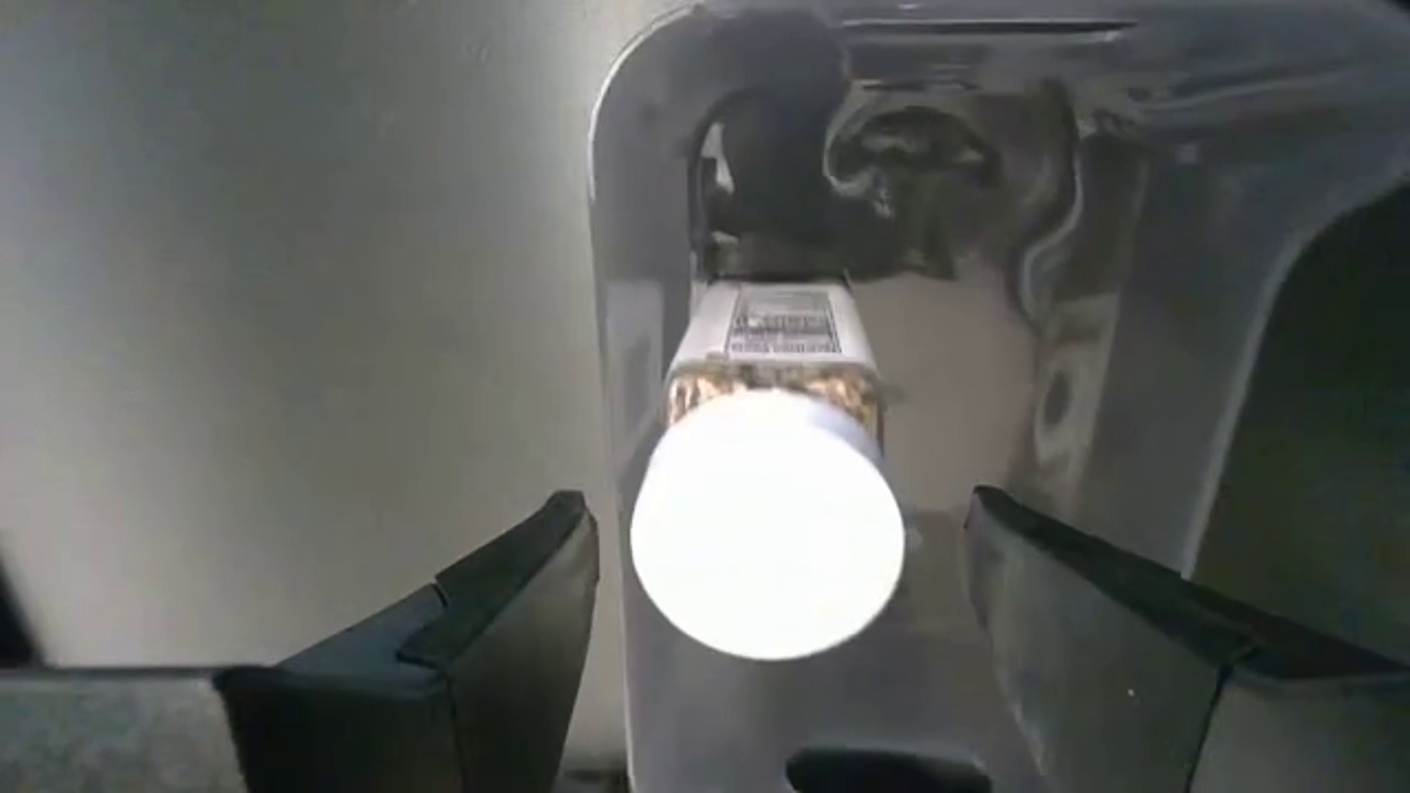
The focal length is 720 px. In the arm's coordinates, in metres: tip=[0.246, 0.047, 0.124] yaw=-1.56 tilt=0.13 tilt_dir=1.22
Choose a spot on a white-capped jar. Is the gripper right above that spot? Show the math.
White-capped jar: at (767, 523)
Going straight down, the gripper lands at: (778, 510)
Offset right in the image ≈ -0.001 m
Offset up in the image ≈ -0.003 m
Image right, in the arm's axes = (cos(yaw), sin(yaw)) = (cos(-1.56), sin(-1.56)) = (0.011, -1.000)
Image up, in the arm's axes = (-sin(yaw), cos(yaw)) = (1.000, 0.011)
Move = offset right × image right + offset up × image up = -0.001 × (0.011, -1.000) + (-0.003) × (1.000, 0.011) = (-0.003, 0.001) m
Target = tip + move = (0.246, 0.047) + (-0.003, 0.001) = (0.243, 0.048) m
Distance to move = √((-0.003)² + 0.001²) = 0.003 m
Lined up (within 0.02 m)? 0.003 < 0.02, so yes
